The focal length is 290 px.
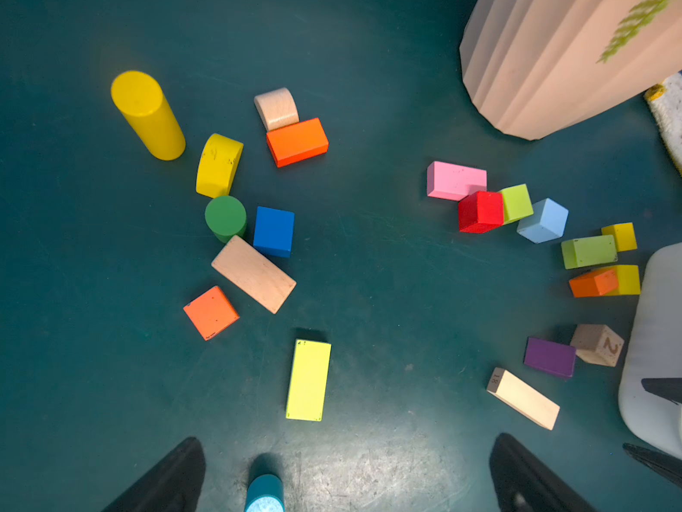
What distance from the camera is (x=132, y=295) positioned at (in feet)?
0.760

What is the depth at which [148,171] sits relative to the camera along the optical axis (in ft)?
0.817

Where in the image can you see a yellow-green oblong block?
[309, 380]

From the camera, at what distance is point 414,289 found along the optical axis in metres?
0.282

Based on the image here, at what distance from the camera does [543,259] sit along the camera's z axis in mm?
319

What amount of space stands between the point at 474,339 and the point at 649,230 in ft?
0.929

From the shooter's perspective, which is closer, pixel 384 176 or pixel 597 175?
pixel 384 176

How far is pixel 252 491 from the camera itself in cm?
21.2

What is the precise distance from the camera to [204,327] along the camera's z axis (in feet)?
0.738

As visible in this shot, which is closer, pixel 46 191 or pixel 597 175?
pixel 46 191

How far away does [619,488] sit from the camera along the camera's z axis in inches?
11.66

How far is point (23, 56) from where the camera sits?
0.244 m

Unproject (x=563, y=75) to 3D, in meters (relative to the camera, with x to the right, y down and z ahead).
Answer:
(0.180, -0.135, 0.241)

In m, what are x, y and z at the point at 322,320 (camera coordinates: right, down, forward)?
(-0.016, 0.055, 0.259)

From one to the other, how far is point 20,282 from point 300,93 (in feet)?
0.872

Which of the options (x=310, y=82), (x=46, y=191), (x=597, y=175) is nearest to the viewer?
(x=46, y=191)

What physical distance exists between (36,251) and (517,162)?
0.451 metres

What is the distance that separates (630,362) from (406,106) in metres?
0.361
